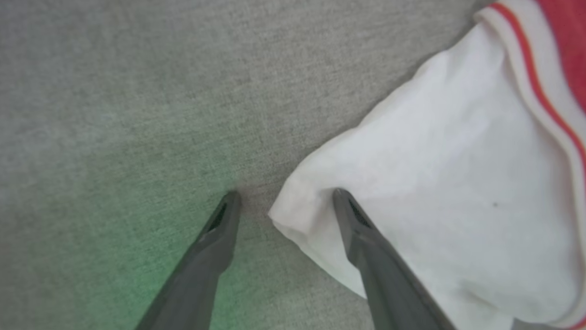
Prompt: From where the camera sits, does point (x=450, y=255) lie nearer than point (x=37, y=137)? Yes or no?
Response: no

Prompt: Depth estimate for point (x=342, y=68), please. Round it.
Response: Maybe 9 centimetres.

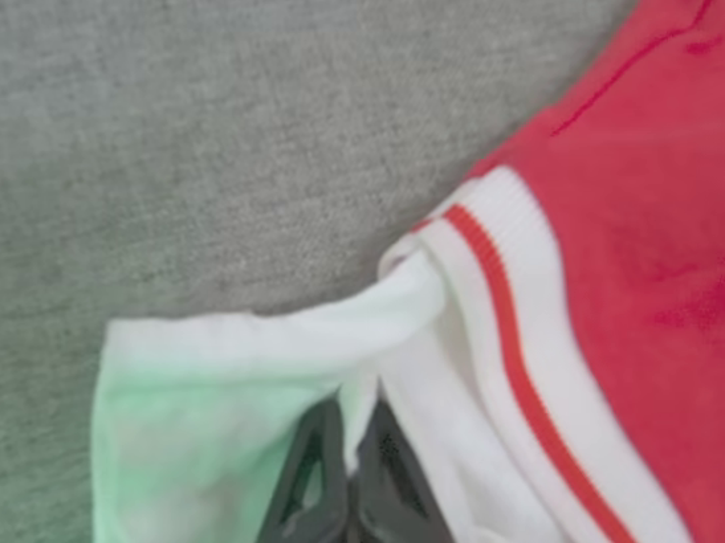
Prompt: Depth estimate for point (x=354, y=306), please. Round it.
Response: Maybe 10 centimetres.

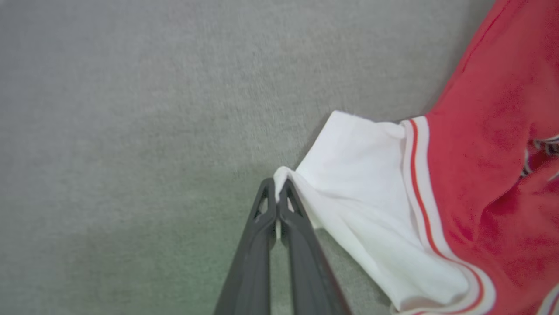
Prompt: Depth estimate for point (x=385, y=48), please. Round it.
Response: Maybe 21 centimetres.

